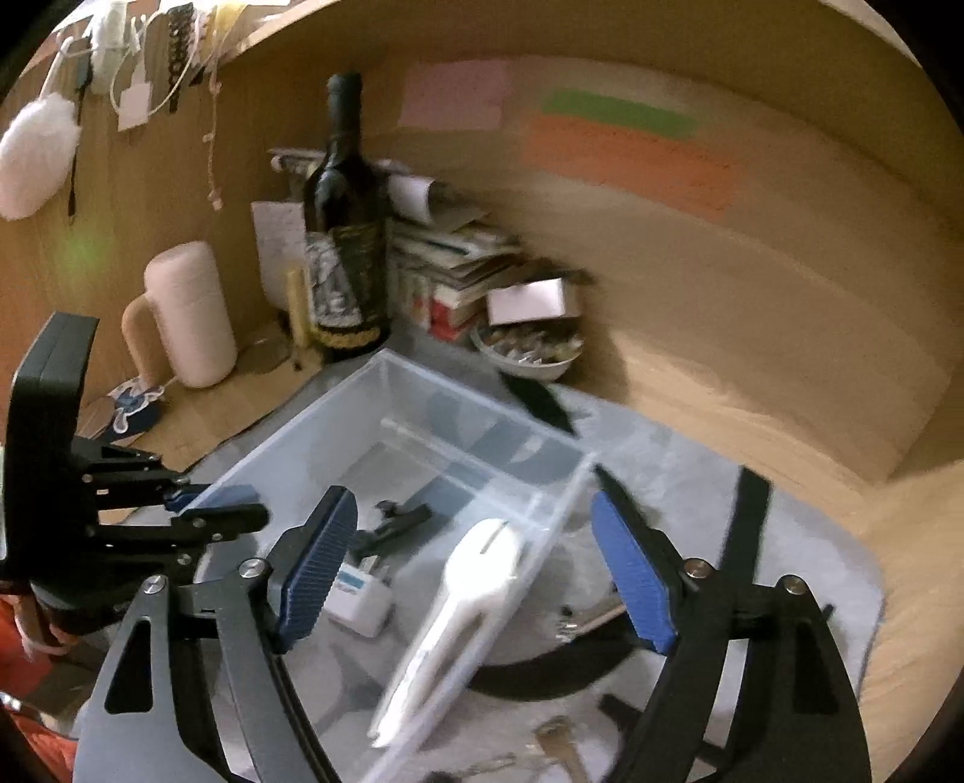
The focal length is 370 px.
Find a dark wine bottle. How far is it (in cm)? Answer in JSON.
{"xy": [346, 210], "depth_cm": 25.6}
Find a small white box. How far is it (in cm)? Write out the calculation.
Location: (537, 300)
Edge pixels: (531, 282), (534, 319)
Apparent size = √((534 − 531)² + (319 − 282)²) = 37 px
Actual size ≈ 3.4 cm
Depth = focal length × actual size / apparent size = 370 × 3.4 / 37 = 34.0 cm
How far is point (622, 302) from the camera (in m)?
0.349
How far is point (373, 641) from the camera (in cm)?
18.0
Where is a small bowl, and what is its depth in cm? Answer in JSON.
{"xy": [547, 373], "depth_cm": 34.1}
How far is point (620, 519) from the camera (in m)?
0.094
